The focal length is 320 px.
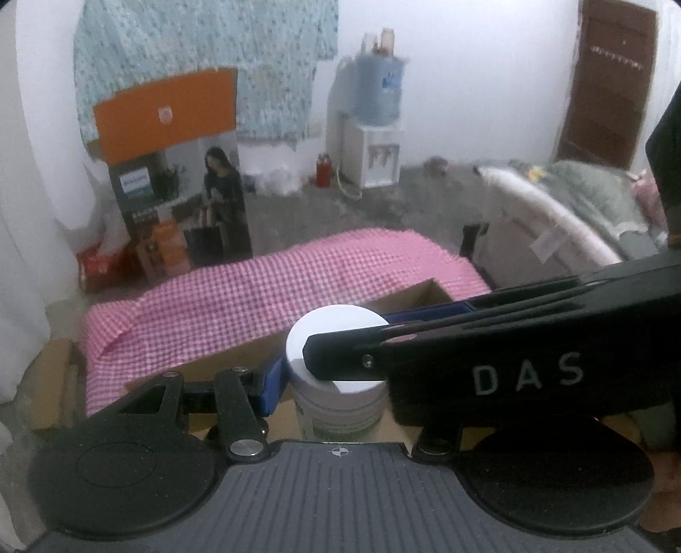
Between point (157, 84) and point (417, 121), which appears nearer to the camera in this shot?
point (157, 84)

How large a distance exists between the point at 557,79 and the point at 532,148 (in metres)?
0.69

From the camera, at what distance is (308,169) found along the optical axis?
1.71 metres

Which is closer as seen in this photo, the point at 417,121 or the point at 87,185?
the point at 87,185

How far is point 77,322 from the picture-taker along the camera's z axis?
0.91 m

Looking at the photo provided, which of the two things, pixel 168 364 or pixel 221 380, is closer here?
pixel 221 380

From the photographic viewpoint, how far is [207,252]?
1.09 meters

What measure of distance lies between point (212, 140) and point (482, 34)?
5.873 feet

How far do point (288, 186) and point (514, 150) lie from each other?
5.982 ft

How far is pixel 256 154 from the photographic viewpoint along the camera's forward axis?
1.55 m

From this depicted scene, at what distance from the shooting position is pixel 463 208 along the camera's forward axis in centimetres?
160.1

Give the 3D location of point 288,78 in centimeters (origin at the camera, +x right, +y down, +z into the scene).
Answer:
(-26.1, -100.6, 134.1)

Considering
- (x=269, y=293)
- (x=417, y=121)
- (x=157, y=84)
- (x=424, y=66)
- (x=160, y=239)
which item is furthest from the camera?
(x=417, y=121)

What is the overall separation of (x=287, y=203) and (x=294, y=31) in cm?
88.7

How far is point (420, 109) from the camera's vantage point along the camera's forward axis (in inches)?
66.03

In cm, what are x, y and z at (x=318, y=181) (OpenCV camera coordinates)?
(-12.2, -52.9, 164.6)

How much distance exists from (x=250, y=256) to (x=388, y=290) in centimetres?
87.9

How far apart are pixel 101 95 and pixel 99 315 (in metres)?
1.36

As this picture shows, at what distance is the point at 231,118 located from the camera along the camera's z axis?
0.83m

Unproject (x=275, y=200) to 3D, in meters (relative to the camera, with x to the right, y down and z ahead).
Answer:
(-0.334, -0.405, 1.552)

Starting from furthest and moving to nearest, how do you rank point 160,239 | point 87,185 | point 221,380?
point 87,185, point 160,239, point 221,380

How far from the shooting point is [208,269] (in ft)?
1.42

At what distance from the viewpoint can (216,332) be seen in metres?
0.38
